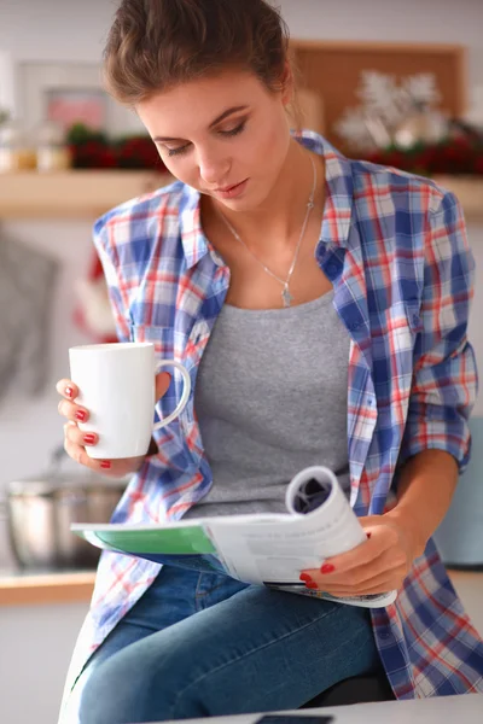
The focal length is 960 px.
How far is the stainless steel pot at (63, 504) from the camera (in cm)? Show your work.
Edge pixels: (60, 445), (60, 570)
Real size ≈ 28.0 cm
Size in the image = 570 - 445 = 125 px
Depth = focal length × real size / size in the image = 960 × 28.0 / 125 = 215.0 cm
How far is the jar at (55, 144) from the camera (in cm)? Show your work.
Edge pixels: (50, 122), (50, 171)
Real size ≈ 12.4 cm
Size in the image = 171 - 122 = 49 px
Depth = focal length × real size / size in the image = 960 × 12.4 / 49 = 242.9 cm
